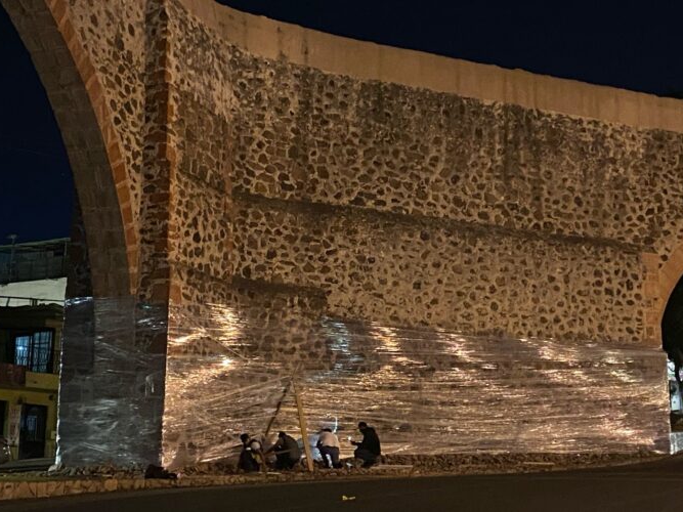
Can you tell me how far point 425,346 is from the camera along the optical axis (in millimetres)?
12401

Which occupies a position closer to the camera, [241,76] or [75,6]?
[75,6]

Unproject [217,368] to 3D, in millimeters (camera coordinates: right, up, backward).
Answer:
(-1387, -1255, -10603)

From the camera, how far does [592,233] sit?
1374cm

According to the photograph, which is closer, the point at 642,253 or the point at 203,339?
the point at 203,339

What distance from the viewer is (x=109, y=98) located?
32.0 feet

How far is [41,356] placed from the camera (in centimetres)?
2235

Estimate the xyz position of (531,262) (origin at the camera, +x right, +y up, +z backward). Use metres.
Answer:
(2.69, -0.09, -13.29)

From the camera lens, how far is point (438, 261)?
41.6ft

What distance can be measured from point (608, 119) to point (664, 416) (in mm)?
4503

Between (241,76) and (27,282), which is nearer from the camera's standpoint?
(241,76)

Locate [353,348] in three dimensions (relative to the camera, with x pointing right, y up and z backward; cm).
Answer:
(16, -117, -1189)

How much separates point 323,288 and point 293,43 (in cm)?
316

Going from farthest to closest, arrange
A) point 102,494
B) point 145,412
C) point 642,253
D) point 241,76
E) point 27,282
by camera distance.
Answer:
point 27,282 → point 642,253 → point 241,76 → point 145,412 → point 102,494

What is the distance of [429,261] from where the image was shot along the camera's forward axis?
1263 cm

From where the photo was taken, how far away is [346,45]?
1245 centimetres

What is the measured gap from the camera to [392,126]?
1265 centimetres

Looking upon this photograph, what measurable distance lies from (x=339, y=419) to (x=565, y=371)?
3.62 meters

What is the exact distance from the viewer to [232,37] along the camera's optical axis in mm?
11680

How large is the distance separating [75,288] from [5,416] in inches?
466

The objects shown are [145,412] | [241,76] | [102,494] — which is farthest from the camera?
[241,76]

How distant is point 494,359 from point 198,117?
17.0 feet

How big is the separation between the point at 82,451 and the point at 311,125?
4.88 meters
